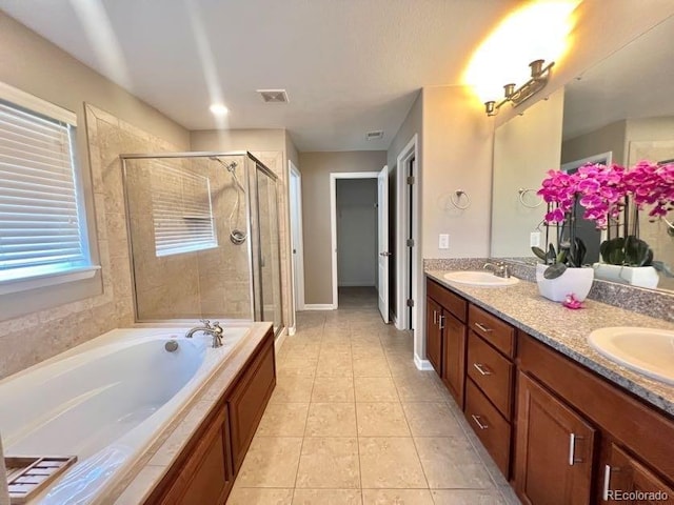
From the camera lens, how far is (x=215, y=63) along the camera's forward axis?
1894 millimetres

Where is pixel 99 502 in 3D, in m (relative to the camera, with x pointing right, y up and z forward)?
(-0.61, -0.64, 0.74)

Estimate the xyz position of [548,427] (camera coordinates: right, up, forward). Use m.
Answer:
(0.72, -0.60, 0.98)

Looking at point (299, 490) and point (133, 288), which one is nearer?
point (299, 490)

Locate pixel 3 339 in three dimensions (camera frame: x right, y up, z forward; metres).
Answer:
(-1.58, -0.41, 1.36)

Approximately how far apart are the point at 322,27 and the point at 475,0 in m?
0.78

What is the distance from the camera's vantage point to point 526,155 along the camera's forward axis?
1.98 m

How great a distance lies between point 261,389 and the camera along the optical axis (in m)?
1.84

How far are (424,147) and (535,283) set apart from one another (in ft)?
4.13

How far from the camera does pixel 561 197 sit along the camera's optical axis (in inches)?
54.9

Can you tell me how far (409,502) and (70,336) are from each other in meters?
2.03

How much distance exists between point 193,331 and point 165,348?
0.72 feet

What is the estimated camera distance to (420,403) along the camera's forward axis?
2004 mm

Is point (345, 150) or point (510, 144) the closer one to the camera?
point (510, 144)

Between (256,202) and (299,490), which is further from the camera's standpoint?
(256,202)

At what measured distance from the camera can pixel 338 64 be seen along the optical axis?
192 cm

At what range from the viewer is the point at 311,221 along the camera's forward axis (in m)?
4.08

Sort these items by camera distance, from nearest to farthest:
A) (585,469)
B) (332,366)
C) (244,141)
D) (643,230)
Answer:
(585,469) < (643,230) < (332,366) < (244,141)

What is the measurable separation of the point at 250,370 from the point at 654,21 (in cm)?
246

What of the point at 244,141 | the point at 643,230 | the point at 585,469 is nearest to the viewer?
the point at 585,469

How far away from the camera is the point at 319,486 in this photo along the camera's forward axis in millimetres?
1373

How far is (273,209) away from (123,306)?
1.59 meters

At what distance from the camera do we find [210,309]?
2826mm
